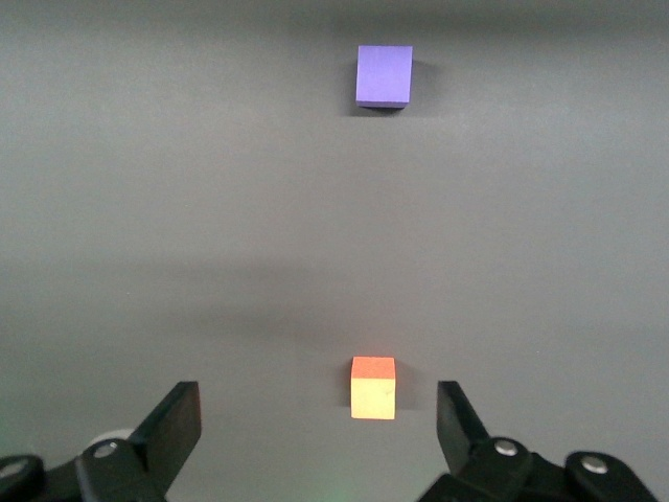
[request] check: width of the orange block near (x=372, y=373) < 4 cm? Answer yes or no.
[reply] no
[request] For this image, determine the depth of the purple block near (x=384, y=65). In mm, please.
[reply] 458 mm
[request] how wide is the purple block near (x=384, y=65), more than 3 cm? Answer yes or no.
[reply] yes
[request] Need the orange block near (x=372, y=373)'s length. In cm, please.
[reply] 8.5 cm
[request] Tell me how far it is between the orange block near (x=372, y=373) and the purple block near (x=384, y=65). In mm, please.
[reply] 398 mm
